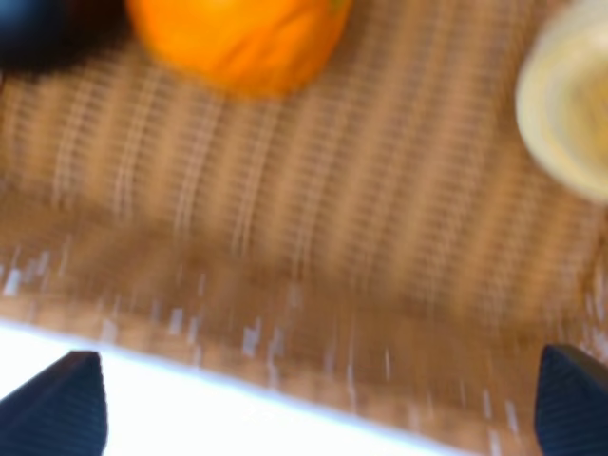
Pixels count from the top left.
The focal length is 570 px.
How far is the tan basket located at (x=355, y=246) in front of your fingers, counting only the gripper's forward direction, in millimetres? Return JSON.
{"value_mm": 114}
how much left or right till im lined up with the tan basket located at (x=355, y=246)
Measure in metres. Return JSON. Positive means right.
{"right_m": 0.018}
